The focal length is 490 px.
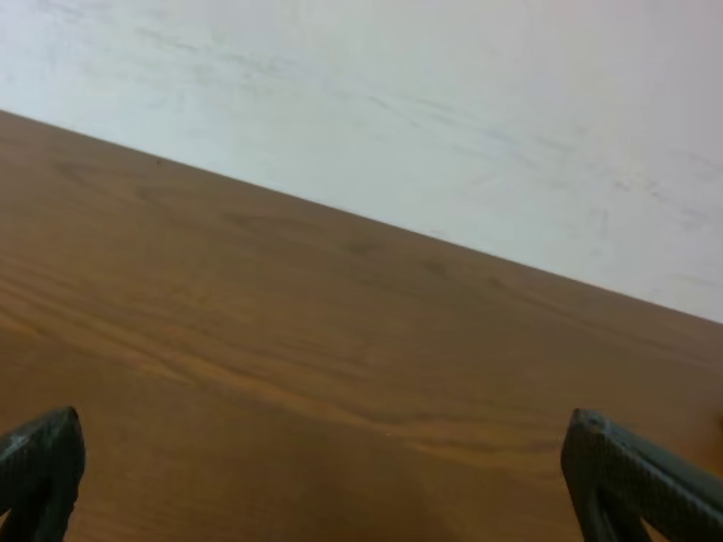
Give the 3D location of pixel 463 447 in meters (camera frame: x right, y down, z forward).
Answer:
(0.069, 0.121, 0.339)

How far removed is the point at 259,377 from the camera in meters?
0.335

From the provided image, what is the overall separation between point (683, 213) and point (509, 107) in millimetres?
244

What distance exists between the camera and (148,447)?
26.3 cm

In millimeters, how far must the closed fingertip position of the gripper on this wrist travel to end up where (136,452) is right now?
210

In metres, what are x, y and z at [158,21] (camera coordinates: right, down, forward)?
(-0.222, -0.273, 0.514)

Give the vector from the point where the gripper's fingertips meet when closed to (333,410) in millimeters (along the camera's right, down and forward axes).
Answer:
(-11, 60, 236)

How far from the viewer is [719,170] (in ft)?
1.872

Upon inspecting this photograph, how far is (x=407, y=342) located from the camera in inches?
16.57

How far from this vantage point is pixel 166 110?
0.560m

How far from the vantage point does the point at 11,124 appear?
546 millimetres

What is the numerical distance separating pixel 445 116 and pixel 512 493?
38.8 centimetres

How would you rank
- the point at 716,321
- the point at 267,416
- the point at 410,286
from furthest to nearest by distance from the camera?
the point at 716,321 → the point at 410,286 → the point at 267,416

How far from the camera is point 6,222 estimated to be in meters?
0.387

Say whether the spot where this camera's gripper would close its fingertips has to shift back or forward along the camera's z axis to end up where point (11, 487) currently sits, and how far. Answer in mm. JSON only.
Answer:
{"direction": "back", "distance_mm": 24}

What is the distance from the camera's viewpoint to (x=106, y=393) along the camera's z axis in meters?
0.282

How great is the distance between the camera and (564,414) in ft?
1.323

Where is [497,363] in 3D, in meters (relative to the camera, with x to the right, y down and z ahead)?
(0.117, 0.081, 0.436)

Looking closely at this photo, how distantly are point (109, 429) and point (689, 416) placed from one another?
475 mm

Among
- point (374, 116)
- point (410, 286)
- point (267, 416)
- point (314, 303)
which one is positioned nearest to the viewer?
point (267, 416)

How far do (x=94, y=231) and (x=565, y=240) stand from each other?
0.526 m

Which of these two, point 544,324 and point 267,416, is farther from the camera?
point 544,324

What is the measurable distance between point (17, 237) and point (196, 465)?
26.1cm

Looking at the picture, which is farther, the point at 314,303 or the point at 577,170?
the point at 577,170

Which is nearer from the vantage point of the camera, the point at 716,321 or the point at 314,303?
the point at 314,303

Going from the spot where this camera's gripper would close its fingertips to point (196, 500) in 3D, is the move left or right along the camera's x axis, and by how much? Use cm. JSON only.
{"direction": "left", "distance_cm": 7.8}

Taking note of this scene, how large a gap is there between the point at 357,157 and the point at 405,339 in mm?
249
